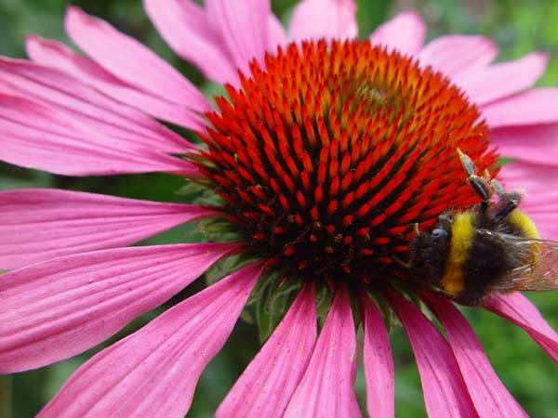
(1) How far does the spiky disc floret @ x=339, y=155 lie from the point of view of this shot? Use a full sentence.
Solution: The spiky disc floret @ x=339, y=155 has a depth from the camera of 11.5 cm.
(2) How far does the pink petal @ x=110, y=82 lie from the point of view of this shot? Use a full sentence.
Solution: The pink petal @ x=110, y=82 has a depth from the camera of 12.8 cm.
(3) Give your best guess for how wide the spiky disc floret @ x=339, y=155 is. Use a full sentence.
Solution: A gripper closing on the spiky disc floret @ x=339, y=155 needs an opening of about 3.3 cm.
